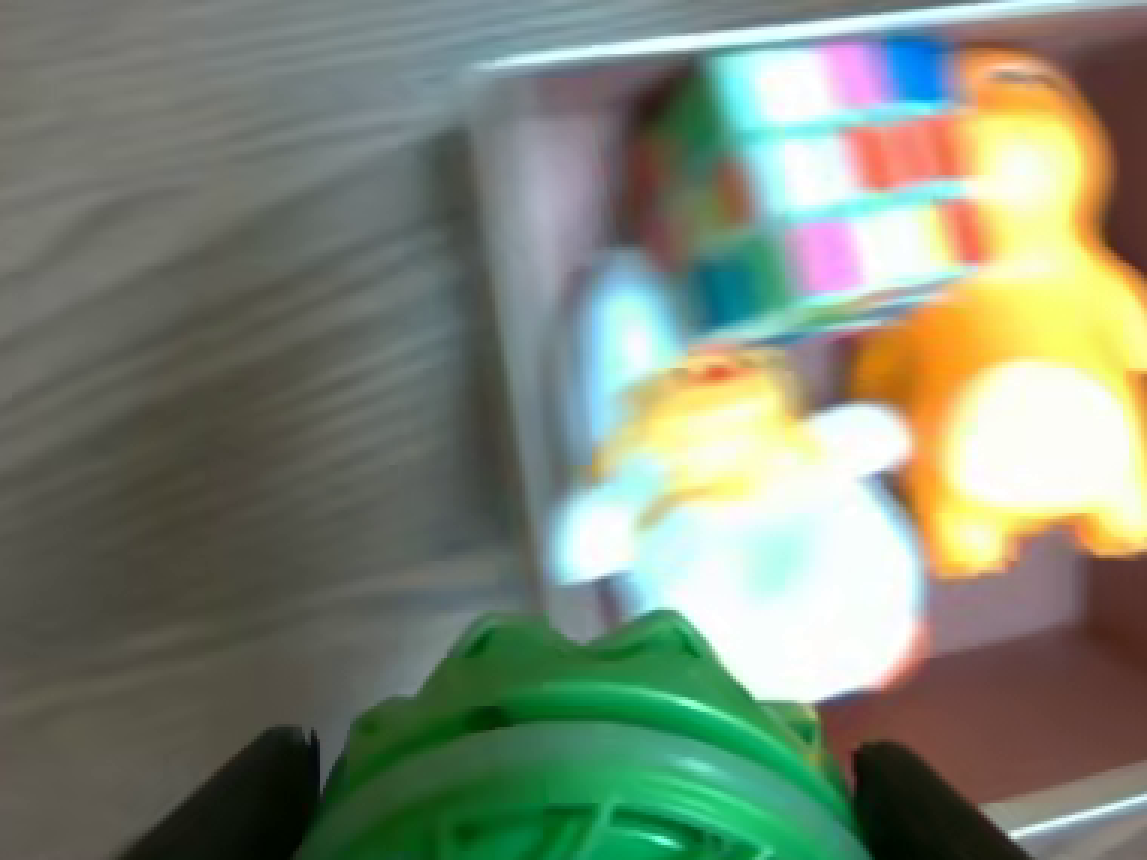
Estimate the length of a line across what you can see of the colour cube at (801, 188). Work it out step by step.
Physical size ≈ 8.5 cm
Edge pixels: (633, 217), (961, 162)
Size in the image = √((961 − 633)² + (217 − 162)²) = 333 px
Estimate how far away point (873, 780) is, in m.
0.087
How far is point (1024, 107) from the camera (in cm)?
24.1
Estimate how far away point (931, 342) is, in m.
0.267
